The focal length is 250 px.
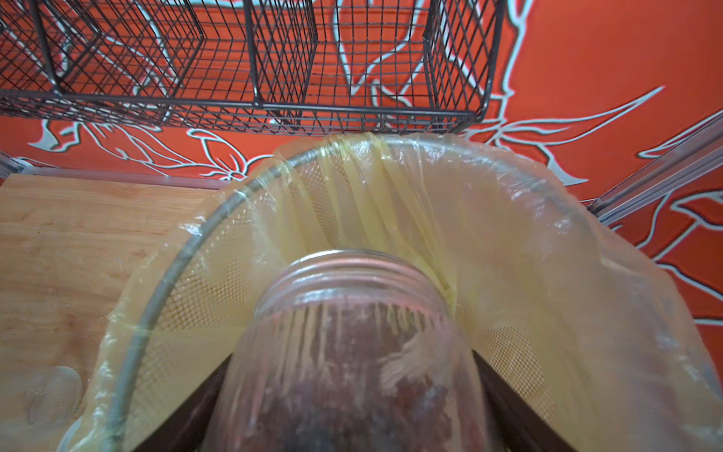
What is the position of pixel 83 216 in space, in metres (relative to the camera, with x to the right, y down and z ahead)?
(-0.513, -0.006, 0.478)

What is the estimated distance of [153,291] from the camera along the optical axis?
0.405ft

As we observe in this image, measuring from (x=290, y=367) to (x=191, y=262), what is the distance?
107 mm

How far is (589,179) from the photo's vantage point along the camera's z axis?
422mm

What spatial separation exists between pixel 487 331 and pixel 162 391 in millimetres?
262

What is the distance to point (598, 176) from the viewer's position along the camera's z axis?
416 mm

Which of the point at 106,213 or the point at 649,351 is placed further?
the point at 106,213

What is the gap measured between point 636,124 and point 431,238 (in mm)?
350

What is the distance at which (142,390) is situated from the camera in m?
0.112

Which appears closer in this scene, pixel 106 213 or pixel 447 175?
pixel 447 175

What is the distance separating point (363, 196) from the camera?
0.187m

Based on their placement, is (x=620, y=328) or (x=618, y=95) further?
(x=618, y=95)

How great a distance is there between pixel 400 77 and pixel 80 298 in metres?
0.584

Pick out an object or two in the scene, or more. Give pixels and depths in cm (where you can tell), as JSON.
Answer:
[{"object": "bin", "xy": [187, 251], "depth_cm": 13.6}, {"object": "jar", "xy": [343, 332]}]

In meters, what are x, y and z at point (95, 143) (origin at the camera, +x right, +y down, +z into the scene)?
(-0.479, -0.133, 0.468)

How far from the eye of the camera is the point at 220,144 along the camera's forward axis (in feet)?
1.439

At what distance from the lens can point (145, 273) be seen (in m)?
0.124

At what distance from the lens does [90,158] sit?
506 millimetres
